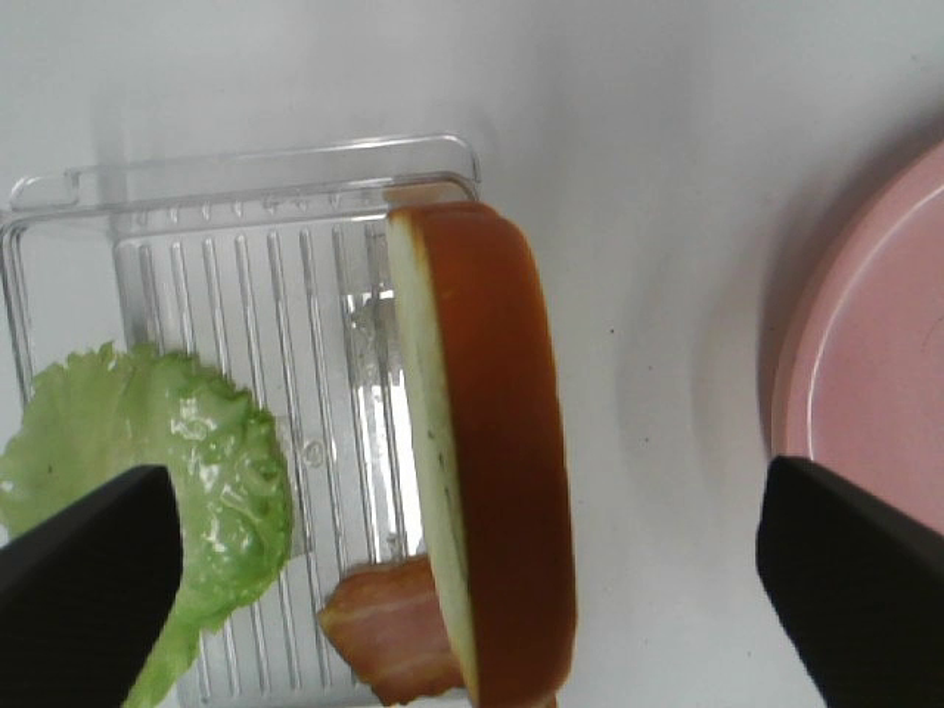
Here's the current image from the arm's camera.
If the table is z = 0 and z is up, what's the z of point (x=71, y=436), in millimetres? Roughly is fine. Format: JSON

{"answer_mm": 47}

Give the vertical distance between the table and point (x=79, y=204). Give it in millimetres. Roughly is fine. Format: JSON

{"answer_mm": 0}

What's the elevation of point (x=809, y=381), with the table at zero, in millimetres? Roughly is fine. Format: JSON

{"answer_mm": 18}

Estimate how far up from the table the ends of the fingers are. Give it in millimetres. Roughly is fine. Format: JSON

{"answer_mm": 132}

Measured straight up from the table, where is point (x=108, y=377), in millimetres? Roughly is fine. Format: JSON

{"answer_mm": 25}

